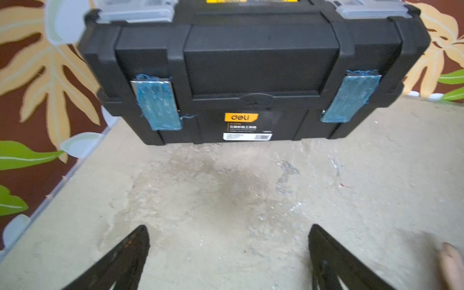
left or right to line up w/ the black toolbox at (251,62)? Right.
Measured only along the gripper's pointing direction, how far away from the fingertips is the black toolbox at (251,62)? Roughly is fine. 5 in.
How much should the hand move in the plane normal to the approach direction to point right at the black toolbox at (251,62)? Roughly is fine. 1 in right, then 3 in up.
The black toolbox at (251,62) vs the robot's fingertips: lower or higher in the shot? Higher.
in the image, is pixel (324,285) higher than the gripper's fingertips No.
